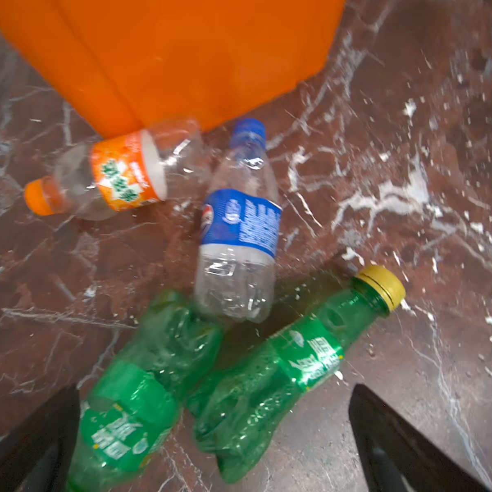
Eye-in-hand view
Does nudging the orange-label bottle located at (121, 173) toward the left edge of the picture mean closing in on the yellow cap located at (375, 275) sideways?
no
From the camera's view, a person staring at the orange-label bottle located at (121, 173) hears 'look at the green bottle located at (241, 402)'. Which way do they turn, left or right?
right
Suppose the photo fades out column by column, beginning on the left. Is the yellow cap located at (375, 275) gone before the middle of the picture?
no
